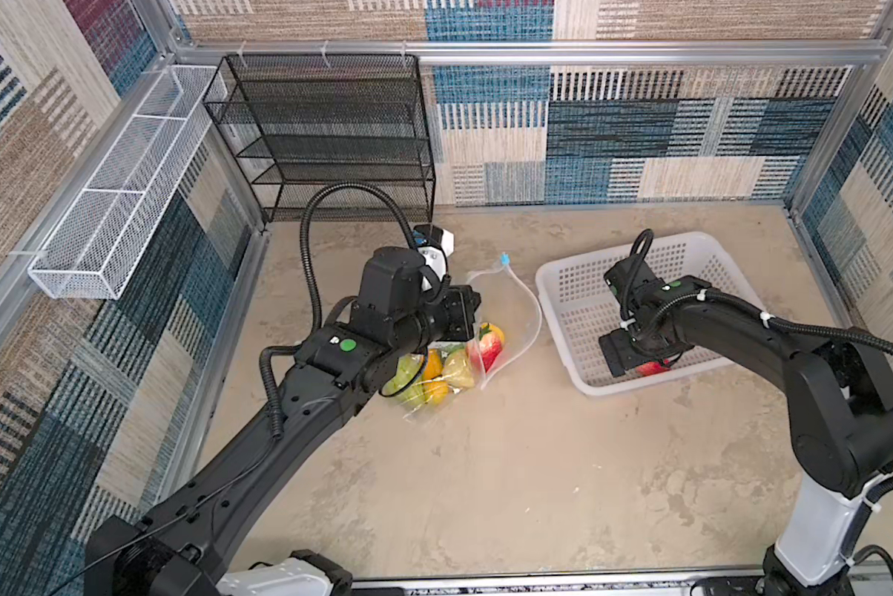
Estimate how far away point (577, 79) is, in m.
1.035
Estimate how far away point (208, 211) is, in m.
1.078
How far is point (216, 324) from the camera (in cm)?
109.8
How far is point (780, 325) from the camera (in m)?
0.576
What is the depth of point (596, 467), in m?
0.878
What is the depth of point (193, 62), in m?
0.945
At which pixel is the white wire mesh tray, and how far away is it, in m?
(95, 249), 0.718 m
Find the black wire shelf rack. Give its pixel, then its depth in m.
(286, 121), 1.084 m
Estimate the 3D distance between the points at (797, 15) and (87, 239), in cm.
111.3
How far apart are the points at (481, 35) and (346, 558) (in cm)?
84.4
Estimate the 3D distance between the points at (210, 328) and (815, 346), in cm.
101.7
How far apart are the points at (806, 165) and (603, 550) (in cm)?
88.1
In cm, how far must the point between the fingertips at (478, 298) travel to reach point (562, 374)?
19.6
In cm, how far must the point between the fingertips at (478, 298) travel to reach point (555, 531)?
36.4
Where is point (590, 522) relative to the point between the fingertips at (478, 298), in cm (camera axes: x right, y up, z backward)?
16.2, -33.2, -4.1
